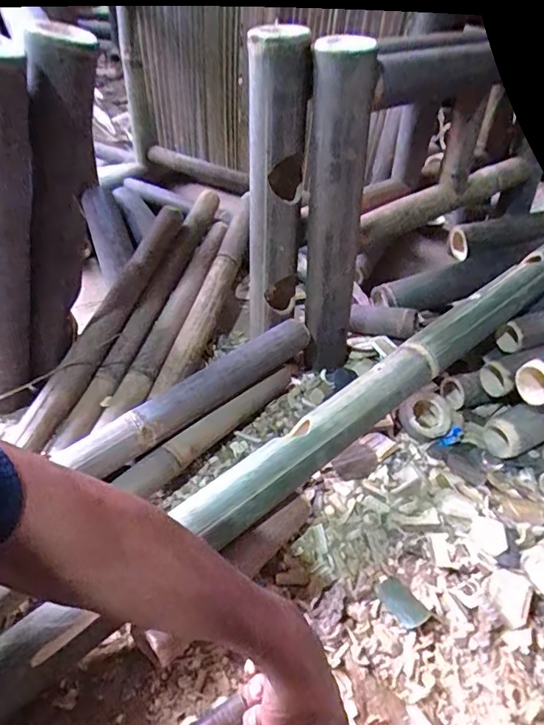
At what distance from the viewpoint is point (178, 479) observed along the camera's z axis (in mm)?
695

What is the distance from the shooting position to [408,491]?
72.3cm

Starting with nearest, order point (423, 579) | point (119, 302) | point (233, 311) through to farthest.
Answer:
point (423, 579) < point (119, 302) < point (233, 311)

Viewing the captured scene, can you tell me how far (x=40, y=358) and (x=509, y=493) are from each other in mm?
708

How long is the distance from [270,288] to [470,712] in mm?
594

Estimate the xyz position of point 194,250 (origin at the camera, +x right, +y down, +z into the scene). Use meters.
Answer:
(-0.150, -0.216, 0.968)

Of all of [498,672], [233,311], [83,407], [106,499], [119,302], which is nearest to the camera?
[106,499]

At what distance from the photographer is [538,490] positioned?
736 mm

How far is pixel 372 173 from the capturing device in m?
1.042

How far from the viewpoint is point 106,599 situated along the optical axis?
11.48 inches

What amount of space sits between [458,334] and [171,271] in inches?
20.02

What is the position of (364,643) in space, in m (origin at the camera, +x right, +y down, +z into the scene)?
(0.104, 0.317, 0.567)

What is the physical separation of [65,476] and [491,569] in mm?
560

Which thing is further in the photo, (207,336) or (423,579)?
(207,336)

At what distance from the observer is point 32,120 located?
505mm

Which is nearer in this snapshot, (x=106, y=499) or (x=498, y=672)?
(x=106, y=499)

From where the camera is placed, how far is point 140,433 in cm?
63.9

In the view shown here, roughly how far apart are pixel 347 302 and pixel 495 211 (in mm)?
572

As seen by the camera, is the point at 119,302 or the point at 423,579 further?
the point at 119,302

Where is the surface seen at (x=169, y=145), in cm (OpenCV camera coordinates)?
(-25.8, -54.7, 126.2)

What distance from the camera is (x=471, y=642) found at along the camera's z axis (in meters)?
0.579

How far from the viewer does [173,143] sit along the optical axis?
1.242m

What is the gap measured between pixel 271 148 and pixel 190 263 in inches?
13.60
